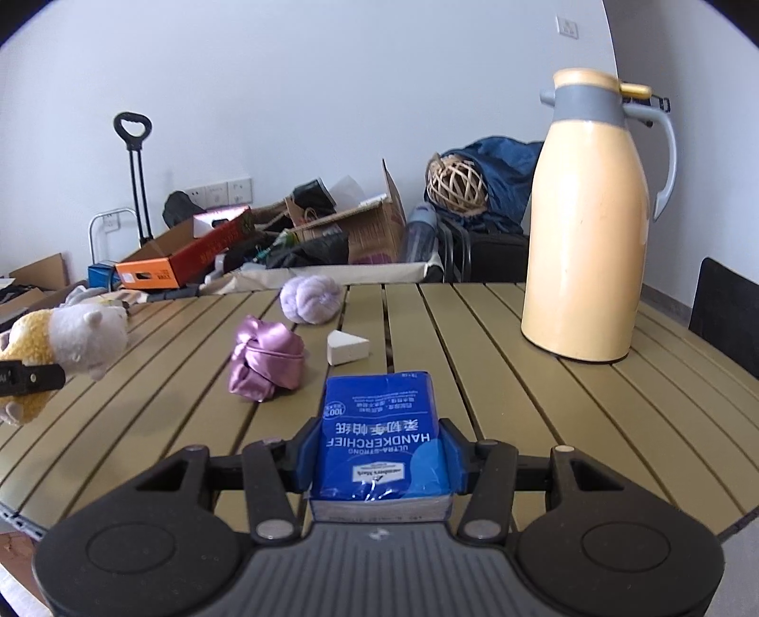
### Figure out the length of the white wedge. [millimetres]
approx. 45 mm

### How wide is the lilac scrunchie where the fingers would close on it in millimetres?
approx. 62 mm

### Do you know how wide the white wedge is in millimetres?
approx. 31 mm

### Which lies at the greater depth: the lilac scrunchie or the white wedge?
the lilac scrunchie

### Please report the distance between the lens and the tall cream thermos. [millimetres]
approx. 286 mm

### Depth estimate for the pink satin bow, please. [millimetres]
approx. 288 mm

